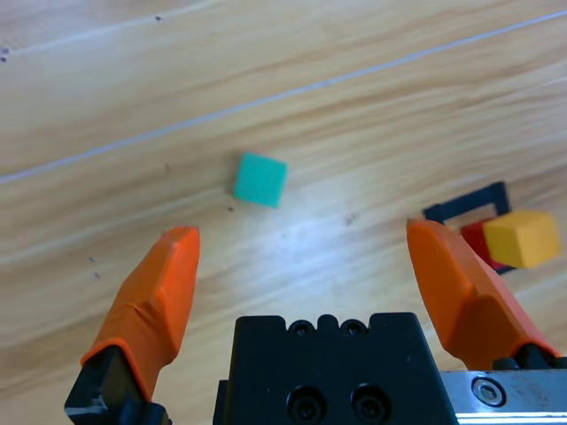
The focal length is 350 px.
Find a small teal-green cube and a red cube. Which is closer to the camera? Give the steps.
Small teal-green cube: pixel (260, 181), depth: about 30.0 cm
Red cube: pixel (473, 234), depth: about 35.8 cm
Compare the depths: 30.0 < 35.8
Answer: small teal-green cube
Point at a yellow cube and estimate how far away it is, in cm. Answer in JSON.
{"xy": [523, 238], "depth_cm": 29.9}
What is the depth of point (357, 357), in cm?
7.0
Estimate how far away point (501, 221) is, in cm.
32.5
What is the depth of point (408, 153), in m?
0.361
